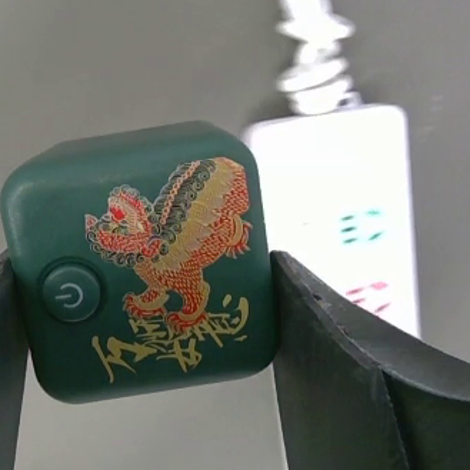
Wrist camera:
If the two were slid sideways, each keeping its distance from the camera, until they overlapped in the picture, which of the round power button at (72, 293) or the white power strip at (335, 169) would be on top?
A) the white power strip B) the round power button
B
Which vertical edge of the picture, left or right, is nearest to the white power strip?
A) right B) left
A
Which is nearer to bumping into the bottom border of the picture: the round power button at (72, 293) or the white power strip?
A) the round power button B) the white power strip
A
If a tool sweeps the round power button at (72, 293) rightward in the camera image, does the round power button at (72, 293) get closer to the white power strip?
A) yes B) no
A
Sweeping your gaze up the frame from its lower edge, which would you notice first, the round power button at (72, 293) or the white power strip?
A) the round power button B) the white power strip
A
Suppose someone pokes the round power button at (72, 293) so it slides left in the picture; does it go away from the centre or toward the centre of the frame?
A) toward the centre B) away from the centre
B
